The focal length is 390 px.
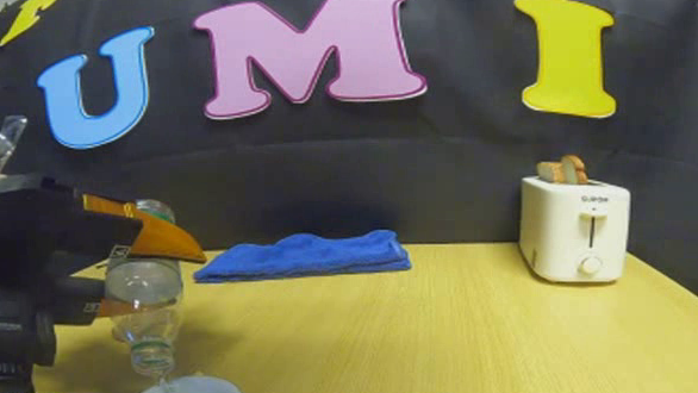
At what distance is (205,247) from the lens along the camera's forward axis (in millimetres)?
742

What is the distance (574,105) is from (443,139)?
23.9 cm

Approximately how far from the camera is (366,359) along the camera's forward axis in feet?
1.063

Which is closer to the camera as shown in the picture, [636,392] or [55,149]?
[636,392]

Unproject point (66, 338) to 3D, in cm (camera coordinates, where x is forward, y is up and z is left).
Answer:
(41.1, -20.5, 42.3)

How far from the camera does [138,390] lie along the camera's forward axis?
28.1cm

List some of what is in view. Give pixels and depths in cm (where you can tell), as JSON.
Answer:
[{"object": "tilted bottle", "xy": [145, 297]}, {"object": "toaster", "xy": [575, 226], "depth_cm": 41.7}, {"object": "table", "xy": [610, 374], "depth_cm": 23.8}, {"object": "folded blue cloth", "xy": [303, 255], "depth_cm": 62.7}]

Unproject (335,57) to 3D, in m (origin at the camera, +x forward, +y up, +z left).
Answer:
(0.608, 0.269, 0.024)

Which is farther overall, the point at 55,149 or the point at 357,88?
the point at 55,149

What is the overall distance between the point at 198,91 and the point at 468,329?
2.062ft

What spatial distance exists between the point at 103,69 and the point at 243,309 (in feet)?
2.142

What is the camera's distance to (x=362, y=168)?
65.0cm

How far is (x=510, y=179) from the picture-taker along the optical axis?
24.02 inches

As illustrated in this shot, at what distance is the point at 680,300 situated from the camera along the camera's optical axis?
0.344 meters

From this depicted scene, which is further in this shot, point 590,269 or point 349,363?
point 590,269

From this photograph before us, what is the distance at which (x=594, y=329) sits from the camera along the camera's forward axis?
31.8 cm

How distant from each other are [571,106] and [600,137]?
0.080m

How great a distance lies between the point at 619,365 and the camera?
0.810 feet
